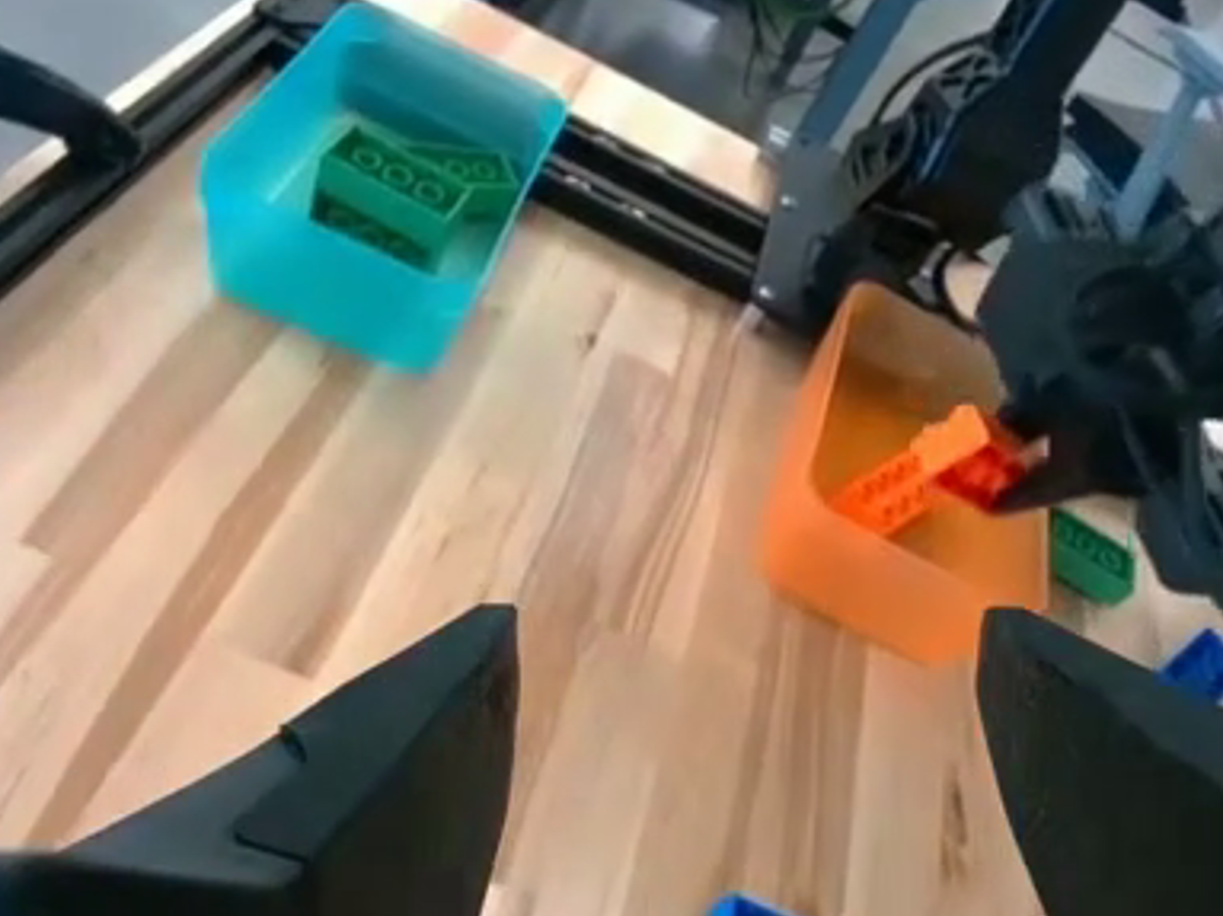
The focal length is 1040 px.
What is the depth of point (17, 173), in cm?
44.3
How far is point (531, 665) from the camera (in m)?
0.417
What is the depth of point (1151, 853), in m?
0.077
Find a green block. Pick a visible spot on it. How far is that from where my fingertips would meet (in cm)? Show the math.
Where the fingertips would meet: pixel (770, 659), depth: about 11.0 cm
Green block: pixel (381, 180), depth: about 49.4 cm
Ahead = object depth - fingertip depth = 49.4 - 11.0 = 38.4 cm
Right of the fingertips: about -15.0 cm
Down from the fingertips: about -16.2 cm
Straight-line distance = sqrt(ahead^2 + right^2 + down^2) = sqrt(38.4^2 + (-15.0)^2 + (-16.2)^2) = 44.3 cm
